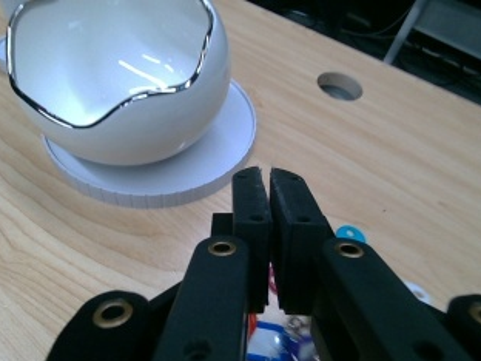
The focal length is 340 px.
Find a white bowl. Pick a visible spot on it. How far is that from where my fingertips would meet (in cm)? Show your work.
Where the fingertips would meet: pixel (263, 204), depth: about 11.2 cm
White bowl: pixel (117, 65), depth: about 25.5 cm
Forward = object depth - fingertip depth = 25.5 - 11.2 = 14.3 cm
Right of the fingertips: about -10.0 cm
Down from the fingertips: about -9.8 cm
Distance = sqrt(forward^2 + right^2 + down^2) = sqrt(14.3^2 + (-10.0)^2 + (-9.8)^2) = 20.0 cm
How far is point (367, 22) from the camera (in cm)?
181.6
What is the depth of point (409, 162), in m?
0.296
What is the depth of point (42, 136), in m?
0.257
